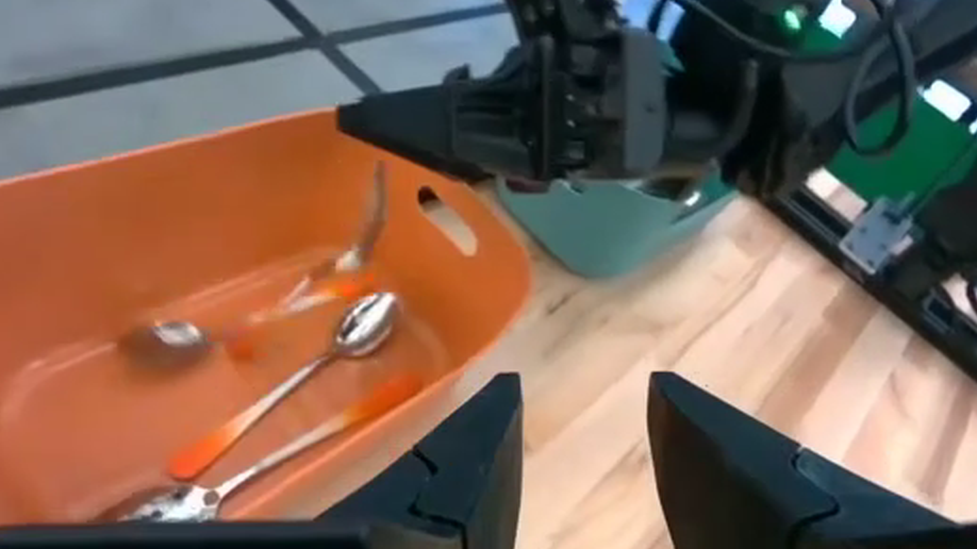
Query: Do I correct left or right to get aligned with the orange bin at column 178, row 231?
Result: For the orange bin at column 178, row 231, it's left.
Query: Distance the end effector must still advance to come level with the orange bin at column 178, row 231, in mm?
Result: Still 248 millimetres.
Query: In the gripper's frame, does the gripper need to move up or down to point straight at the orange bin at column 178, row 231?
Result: You'd move down.
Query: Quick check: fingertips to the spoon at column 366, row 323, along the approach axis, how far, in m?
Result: Around 0.285 metres to go.
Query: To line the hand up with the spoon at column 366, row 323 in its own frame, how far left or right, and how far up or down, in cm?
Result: Shift 12.2 centimetres to the left and 10.4 centimetres down.
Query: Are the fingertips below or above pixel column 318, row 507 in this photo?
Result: The fingertips appear above pixel column 318, row 507 in the photo.
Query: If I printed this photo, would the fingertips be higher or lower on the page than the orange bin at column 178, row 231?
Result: In the photo, the fingertips appear lower than the orange bin at column 178, row 231.
